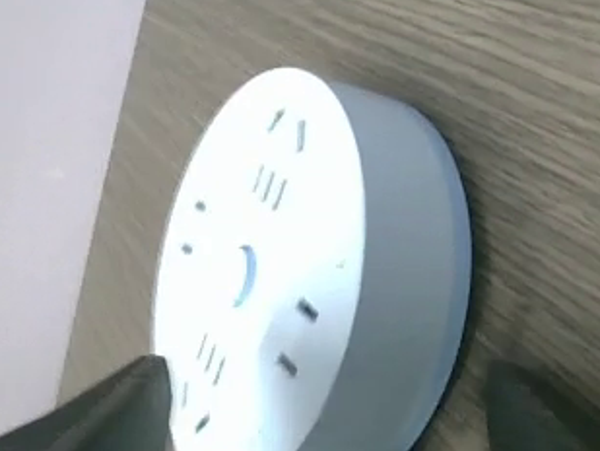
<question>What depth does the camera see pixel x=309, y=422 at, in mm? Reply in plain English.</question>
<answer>Seen from the camera, pixel x=309, y=422 lies at a depth of 141 millimetres.</answer>
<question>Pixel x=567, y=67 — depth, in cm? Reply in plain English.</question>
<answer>Looking through the camera, pixel x=567, y=67 is about 13.4 centimetres away.</answer>
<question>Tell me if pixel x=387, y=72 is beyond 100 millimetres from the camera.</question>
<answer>Yep.</answer>
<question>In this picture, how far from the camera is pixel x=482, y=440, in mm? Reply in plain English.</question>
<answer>From where the picture was taken, pixel x=482, y=440 is about 142 millimetres away.</answer>
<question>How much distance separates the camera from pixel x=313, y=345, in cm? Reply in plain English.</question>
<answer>The distance from the camera to pixel x=313, y=345 is 14.4 centimetres.</answer>
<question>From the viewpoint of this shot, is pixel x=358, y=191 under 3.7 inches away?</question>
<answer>Nope.</answer>
